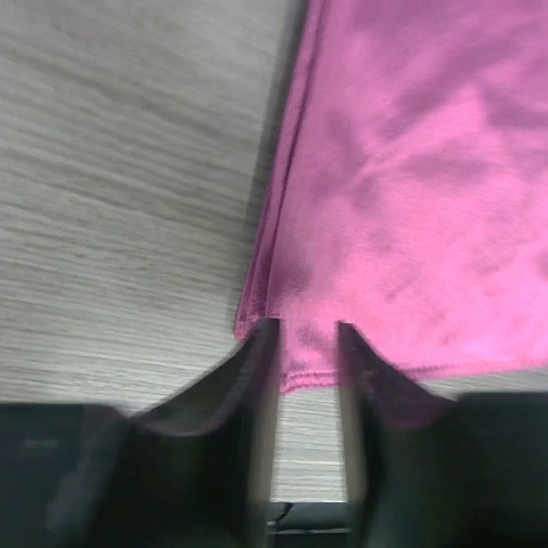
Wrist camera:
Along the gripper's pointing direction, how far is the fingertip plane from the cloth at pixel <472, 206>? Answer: 0.054m
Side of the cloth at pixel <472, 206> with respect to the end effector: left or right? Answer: right
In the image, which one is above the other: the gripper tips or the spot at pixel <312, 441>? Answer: the gripper tips
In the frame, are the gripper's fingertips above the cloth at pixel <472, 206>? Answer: no
